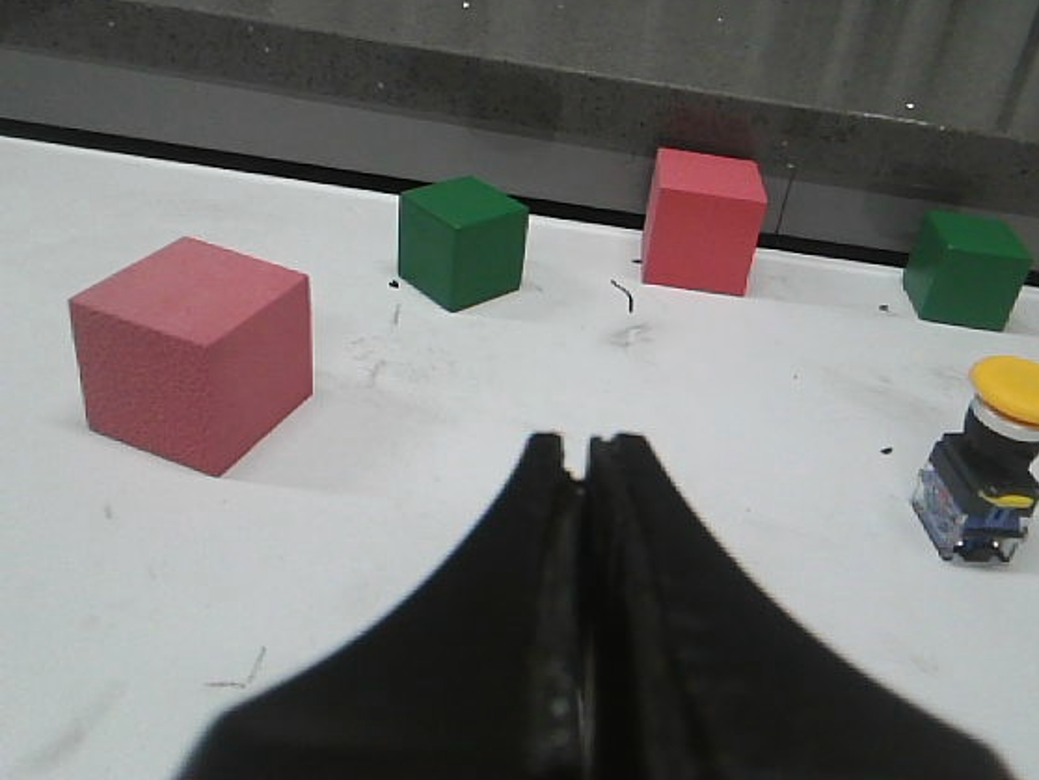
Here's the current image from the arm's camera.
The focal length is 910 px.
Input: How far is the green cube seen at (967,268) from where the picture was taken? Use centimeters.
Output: 50.6 centimeters
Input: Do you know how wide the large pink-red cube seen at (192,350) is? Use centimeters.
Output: 9.5 centimeters
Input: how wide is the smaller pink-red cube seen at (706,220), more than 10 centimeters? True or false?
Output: false
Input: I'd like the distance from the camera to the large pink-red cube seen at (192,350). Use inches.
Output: 12.3 inches
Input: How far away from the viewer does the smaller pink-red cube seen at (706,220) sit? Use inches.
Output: 19.5 inches
